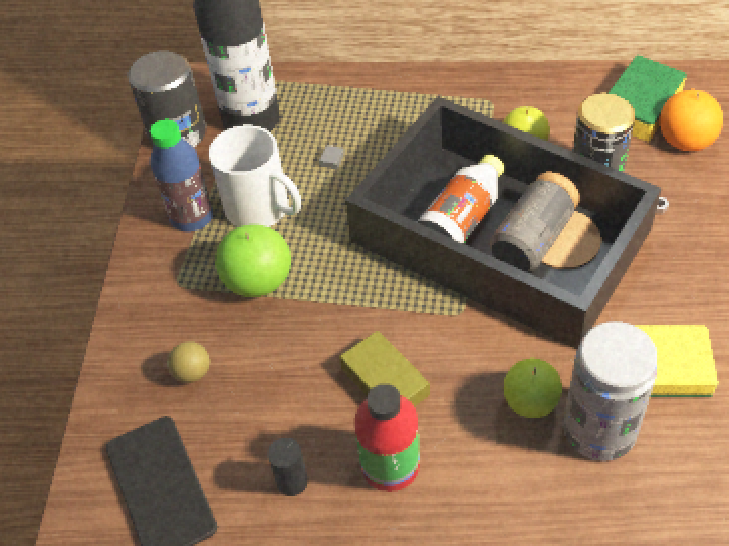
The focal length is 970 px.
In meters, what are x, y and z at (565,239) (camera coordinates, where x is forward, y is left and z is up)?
(1.123, -0.237, 0.039)

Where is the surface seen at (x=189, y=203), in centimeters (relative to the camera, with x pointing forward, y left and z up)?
(114.3, 19.9, 8.0)

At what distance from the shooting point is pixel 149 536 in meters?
0.944

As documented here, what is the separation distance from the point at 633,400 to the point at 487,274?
236 millimetres

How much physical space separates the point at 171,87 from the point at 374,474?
53.6 cm

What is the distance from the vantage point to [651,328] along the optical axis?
1016mm

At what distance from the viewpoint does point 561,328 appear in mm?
1026

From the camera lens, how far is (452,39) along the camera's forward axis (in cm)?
163.4

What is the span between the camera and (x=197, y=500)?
0.962m

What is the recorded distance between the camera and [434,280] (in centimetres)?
110.5

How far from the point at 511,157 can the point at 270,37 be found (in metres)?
0.645

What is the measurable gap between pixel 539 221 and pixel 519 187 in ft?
0.417

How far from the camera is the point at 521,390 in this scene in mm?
959

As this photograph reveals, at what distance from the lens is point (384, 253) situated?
1128 mm
